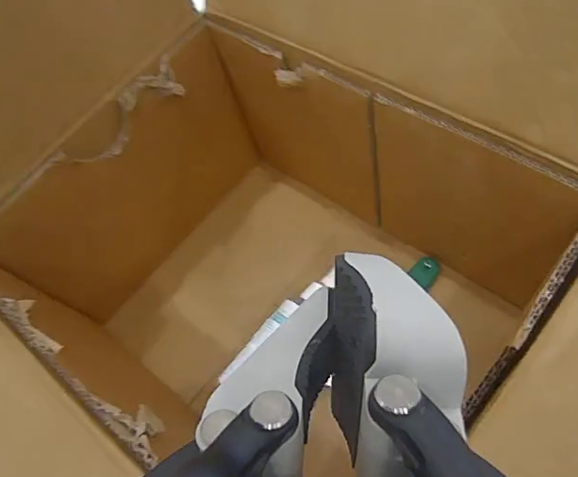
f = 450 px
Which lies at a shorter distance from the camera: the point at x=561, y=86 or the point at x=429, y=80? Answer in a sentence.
Between the point at x=561, y=86 and the point at x=429, y=80, the one that comes first in depth is the point at x=561, y=86.
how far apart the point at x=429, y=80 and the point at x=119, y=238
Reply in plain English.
Straight-line distance, the point at x=429, y=80 to the point at x=119, y=238: 278 millimetres.
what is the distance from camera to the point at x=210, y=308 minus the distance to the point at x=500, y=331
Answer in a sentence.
The distance from the camera to the point at x=210, y=308 exceeds that to the point at x=500, y=331 by 75 millimetres.
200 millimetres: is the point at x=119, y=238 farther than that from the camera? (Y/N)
Y
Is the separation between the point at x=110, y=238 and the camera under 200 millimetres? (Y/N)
N
